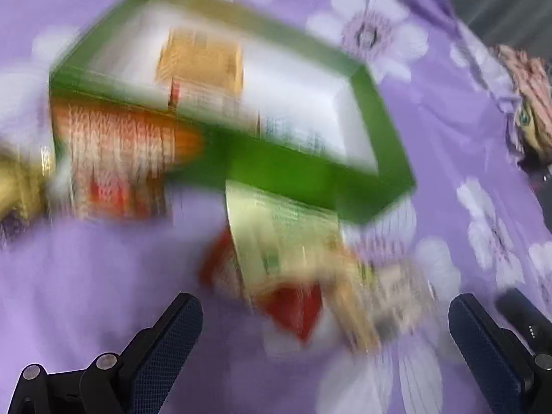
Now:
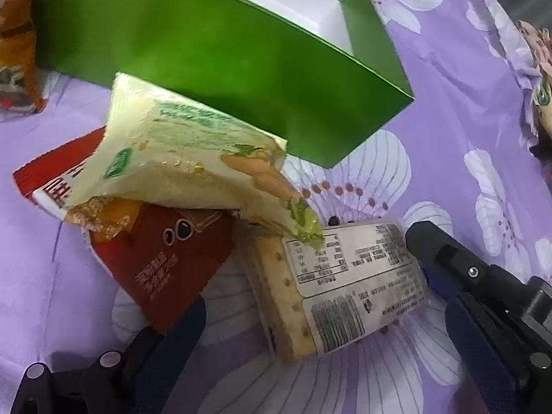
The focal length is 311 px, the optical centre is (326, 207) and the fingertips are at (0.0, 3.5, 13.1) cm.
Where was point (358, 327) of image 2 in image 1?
[397, 329]
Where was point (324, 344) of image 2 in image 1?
[380, 341]
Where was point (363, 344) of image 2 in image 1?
[400, 341]
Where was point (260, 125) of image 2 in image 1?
[317, 203]
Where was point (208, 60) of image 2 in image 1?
[279, 174]
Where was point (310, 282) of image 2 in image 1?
[369, 308]
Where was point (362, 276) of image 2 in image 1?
[395, 299]
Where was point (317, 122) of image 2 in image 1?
[353, 199]
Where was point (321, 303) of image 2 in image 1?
[377, 319]
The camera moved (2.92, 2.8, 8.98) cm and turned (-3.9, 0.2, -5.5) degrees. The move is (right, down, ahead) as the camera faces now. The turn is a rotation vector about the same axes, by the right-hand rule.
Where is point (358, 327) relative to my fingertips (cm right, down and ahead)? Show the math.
In image 1: (397, 329)
Lens distortion: too large to triangulate
Estimated depth: about 12.9 cm
Right of the camera: about 1.4 cm
Down from the camera: about 5.3 cm
From the fingertips = (right, down, depth) - fingertips = (1.4, 5.3, 12.9) - (0.0, 3.5, 13.1) = (1.4, 1.8, -0.2) cm
Between the fingers? maybe
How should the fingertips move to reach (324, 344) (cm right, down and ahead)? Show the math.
In image 1: (380, 341)
Lens distortion: too large to triangulate
Estimated depth: about 11.5 cm
Right of the camera: about -0.1 cm
Down from the camera: about 5.5 cm
From the fingertips = (right, down, depth) - fingertips = (-0.1, 5.5, 11.5) - (0.0, 3.5, 13.1) = (-0.1, 2.0, -1.6) cm
Between the fingers? maybe
